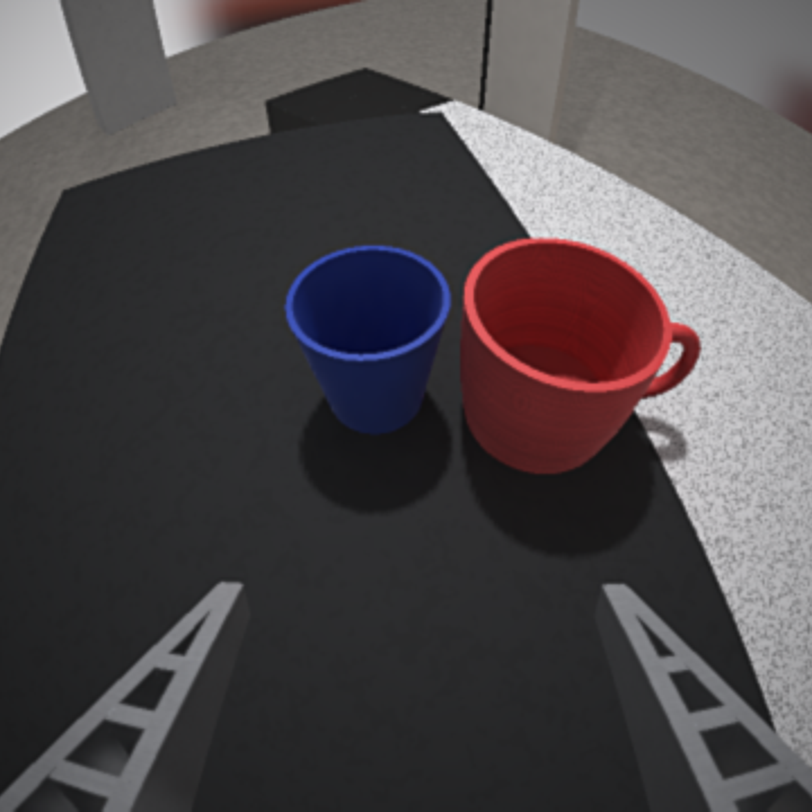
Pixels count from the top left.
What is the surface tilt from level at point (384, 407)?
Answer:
about 81°
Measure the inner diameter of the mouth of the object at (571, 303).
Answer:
about 8.8 cm
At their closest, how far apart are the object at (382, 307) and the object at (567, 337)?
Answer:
about 0.6 cm
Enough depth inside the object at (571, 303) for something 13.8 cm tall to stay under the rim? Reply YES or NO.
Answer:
NO
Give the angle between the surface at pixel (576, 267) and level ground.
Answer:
about 89°
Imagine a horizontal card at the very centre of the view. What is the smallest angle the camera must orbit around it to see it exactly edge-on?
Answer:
about 56°
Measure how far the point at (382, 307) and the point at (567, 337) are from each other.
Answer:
about 10.8 cm
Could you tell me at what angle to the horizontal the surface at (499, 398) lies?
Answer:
about 88°
